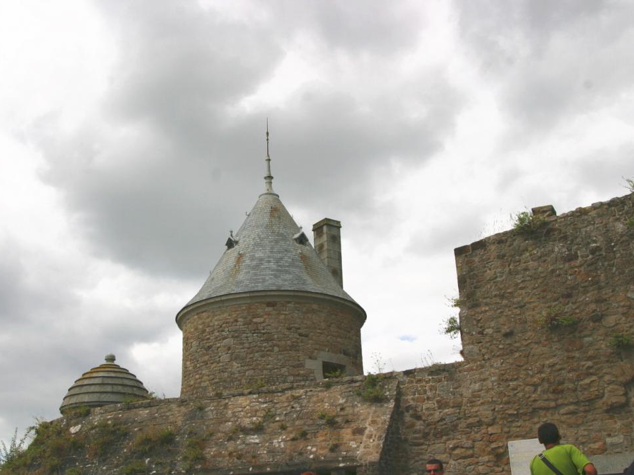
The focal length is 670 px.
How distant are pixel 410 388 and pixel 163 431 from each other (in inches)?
189

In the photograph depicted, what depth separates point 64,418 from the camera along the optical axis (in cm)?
1461

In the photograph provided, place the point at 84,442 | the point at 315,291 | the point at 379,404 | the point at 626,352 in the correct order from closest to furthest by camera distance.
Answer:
the point at 626,352 → the point at 379,404 → the point at 84,442 → the point at 315,291

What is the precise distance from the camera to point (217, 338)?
632 inches

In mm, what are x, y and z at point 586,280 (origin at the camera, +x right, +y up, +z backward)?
(4128, -660, -10294)

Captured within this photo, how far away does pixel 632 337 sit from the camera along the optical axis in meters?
9.59

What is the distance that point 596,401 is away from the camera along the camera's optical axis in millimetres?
9685

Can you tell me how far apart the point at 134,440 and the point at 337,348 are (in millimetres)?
5441

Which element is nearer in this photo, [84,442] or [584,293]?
[584,293]

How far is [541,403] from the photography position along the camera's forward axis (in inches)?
400

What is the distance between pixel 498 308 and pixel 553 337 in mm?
1052

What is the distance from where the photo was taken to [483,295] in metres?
11.3

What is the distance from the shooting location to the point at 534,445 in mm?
10008

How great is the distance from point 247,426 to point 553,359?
215 inches

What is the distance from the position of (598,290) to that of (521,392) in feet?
6.41

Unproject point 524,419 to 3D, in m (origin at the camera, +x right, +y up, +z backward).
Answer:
(3.17, -2.79, -10.25)

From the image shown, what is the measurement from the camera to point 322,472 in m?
11.0

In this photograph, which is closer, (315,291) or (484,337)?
(484,337)

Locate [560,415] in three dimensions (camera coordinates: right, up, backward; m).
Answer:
(3.61, -2.64, -9.96)

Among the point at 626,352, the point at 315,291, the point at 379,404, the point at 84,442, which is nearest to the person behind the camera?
the point at 626,352

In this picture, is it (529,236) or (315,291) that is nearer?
(529,236)

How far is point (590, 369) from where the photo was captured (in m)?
9.87

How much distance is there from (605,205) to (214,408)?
7805mm
